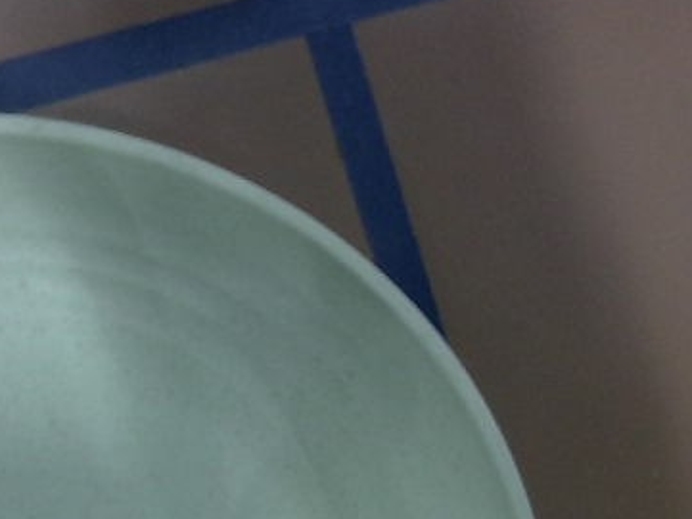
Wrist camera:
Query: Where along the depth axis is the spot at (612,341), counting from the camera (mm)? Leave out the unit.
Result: 192
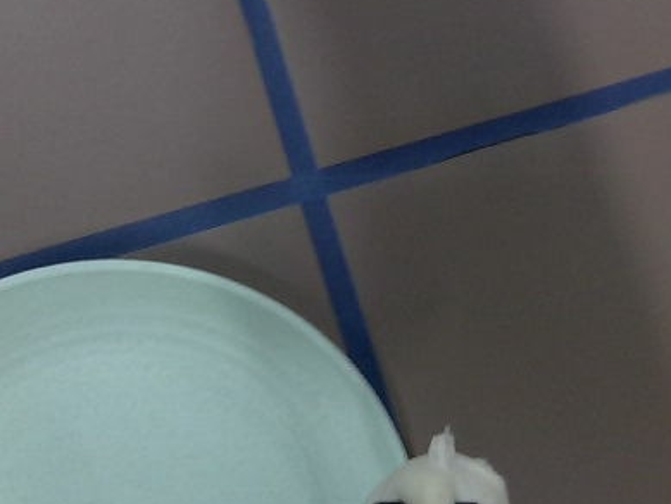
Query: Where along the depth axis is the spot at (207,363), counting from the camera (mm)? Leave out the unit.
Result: 278
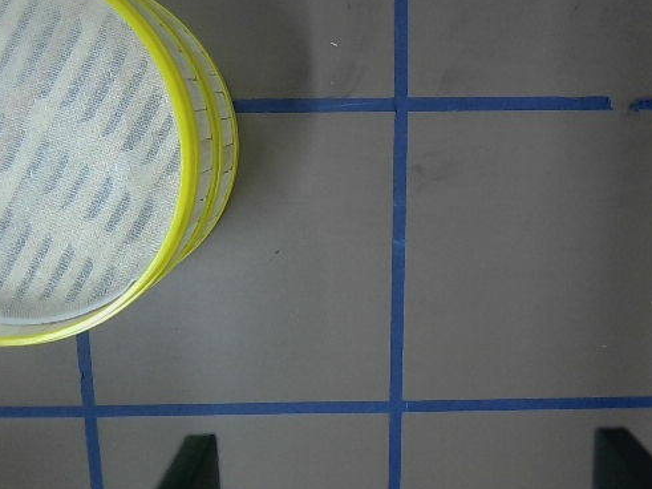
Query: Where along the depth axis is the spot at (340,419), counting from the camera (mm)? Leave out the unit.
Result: 502
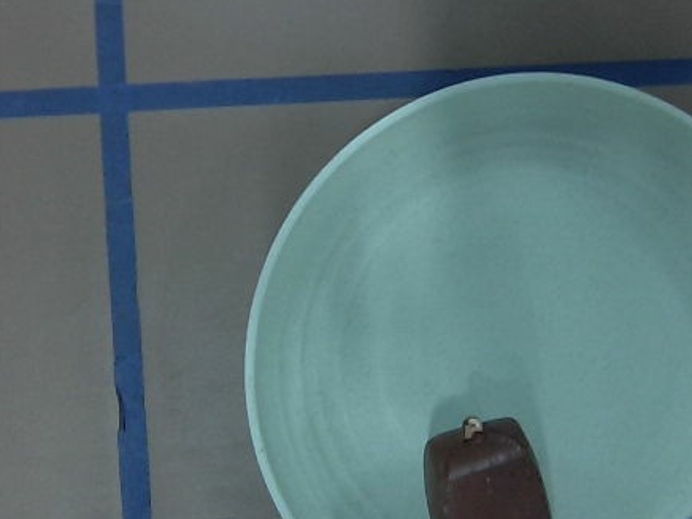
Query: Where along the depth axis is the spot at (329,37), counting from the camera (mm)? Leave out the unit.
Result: 271
